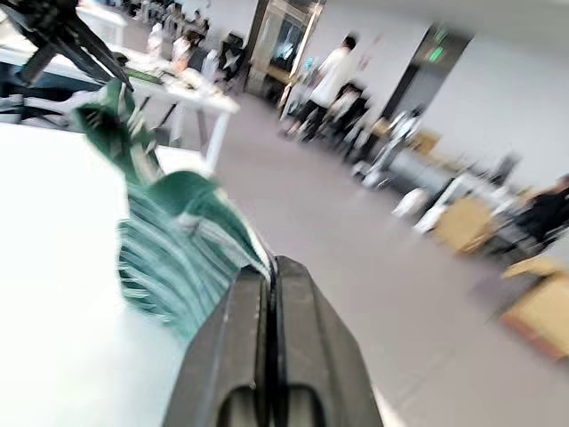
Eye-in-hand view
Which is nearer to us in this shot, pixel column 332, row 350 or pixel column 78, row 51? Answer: pixel column 332, row 350
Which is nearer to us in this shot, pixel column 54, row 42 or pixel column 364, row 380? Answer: pixel column 364, row 380
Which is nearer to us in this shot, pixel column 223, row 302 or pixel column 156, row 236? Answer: pixel column 223, row 302
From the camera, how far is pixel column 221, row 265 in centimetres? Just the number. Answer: 10.4
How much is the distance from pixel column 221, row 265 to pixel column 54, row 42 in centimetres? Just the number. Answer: 34.6
